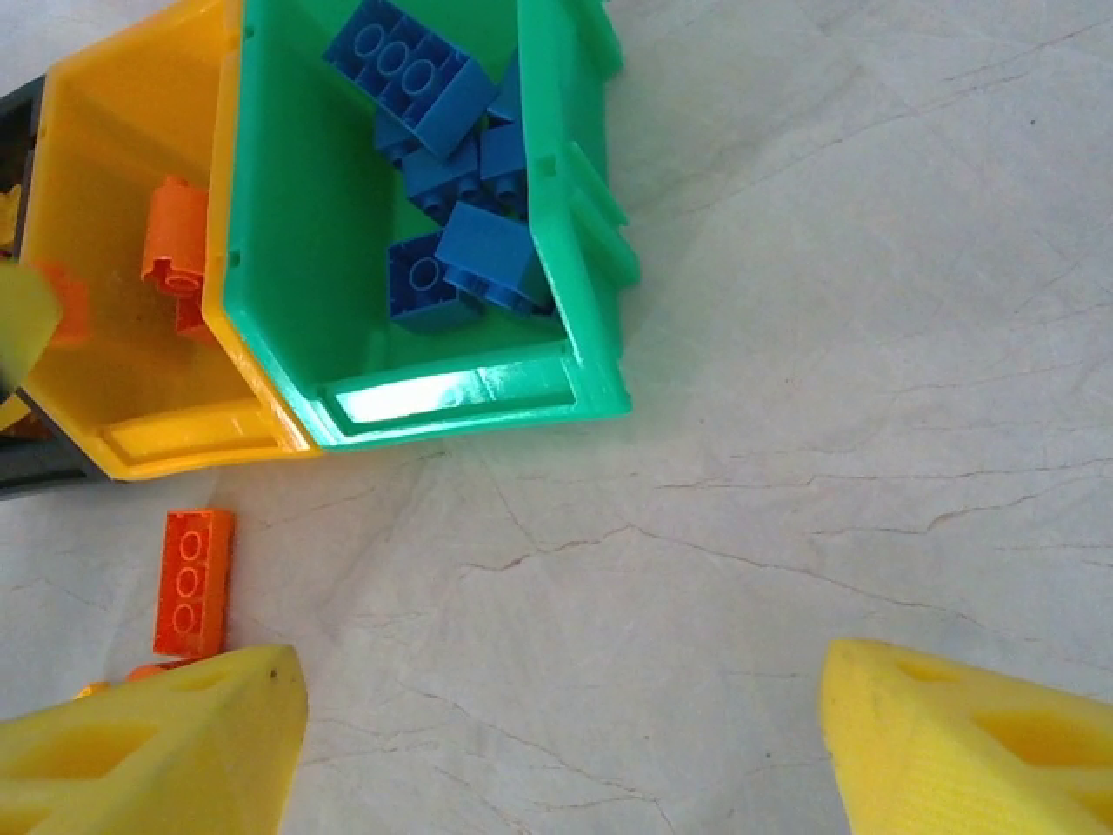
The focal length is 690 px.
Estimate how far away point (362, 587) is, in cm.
27.7
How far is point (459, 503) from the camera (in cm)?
26.4
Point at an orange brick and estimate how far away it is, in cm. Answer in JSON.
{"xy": [199, 534], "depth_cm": 30.5}
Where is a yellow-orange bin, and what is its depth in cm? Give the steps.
Pixel: (157, 395)
Edges: (106, 40), (181, 470)
Span in the image = √((181 - 106)² + (470 - 40)²) = 436 px
True span ≈ 18.2 cm
Depth = focal length × true span / span in the image = 690 × 18.2 / 436 = 28.8 cm
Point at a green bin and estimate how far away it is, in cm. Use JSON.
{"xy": [322, 207], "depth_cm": 25.6}
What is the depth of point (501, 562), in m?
0.252
